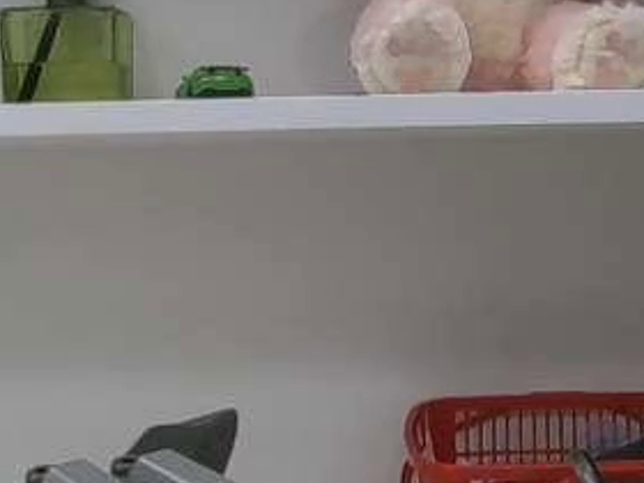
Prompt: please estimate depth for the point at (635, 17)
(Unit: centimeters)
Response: Around 51.2cm

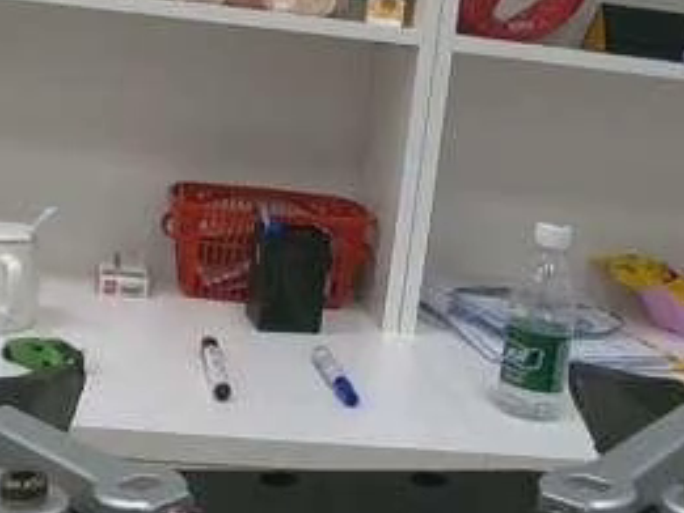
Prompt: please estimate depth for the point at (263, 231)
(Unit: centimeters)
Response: Around 112.0cm

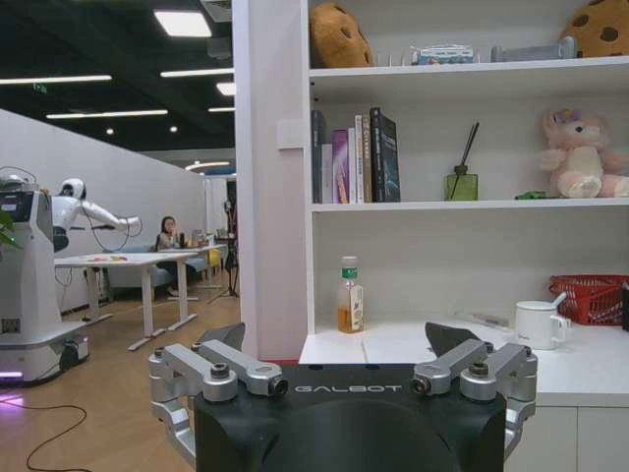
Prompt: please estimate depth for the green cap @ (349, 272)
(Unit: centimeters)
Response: Around 102.7cm

